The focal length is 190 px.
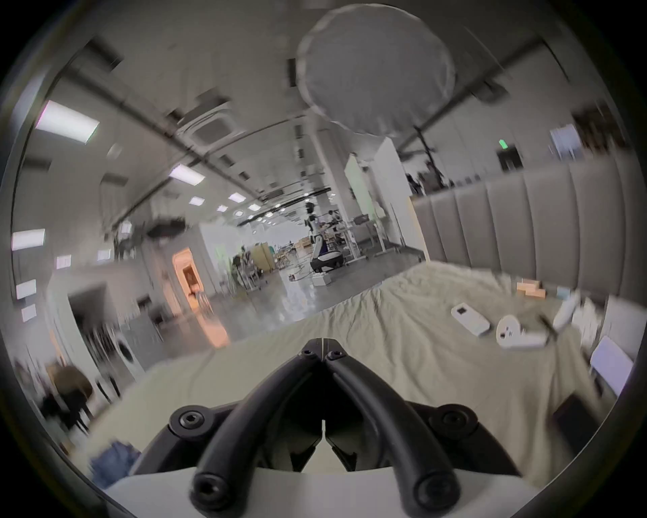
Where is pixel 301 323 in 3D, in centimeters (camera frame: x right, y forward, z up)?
(-10.8, 86.6, -30.1)

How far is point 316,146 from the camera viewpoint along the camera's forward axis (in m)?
5.520

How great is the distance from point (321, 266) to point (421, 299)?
10.753 ft

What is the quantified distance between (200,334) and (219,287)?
3.664 meters

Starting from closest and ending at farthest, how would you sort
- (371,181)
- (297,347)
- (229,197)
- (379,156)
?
1. (297,347)
2. (379,156)
3. (371,181)
4. (229,197)

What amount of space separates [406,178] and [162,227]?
7.178 meters

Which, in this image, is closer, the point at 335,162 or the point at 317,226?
the point at 317,226

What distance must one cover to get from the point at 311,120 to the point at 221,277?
5.838 m

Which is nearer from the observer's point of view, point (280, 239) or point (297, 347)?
point (297, 347)

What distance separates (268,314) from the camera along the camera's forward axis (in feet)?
9.207

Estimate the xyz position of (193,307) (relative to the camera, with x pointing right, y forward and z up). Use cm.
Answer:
(-502.1, 612.0, -183.1)

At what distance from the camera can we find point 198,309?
5665 mm

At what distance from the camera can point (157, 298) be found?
5.277 meters

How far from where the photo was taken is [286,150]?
6.273 m

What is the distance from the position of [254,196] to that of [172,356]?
21.097 ft

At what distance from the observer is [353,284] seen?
2628 millimetres

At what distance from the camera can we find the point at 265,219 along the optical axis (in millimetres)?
7028

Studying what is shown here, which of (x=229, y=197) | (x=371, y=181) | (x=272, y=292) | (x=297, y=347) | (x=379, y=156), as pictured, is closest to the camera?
(x=297, y=347)

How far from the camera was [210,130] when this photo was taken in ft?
7.818

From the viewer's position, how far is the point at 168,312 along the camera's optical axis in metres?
5.390

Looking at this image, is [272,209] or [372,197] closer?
[372,197]

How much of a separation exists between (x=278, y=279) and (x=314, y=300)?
3.039m

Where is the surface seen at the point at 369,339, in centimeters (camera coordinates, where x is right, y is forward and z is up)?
(14.0, 54.9, -24.8)
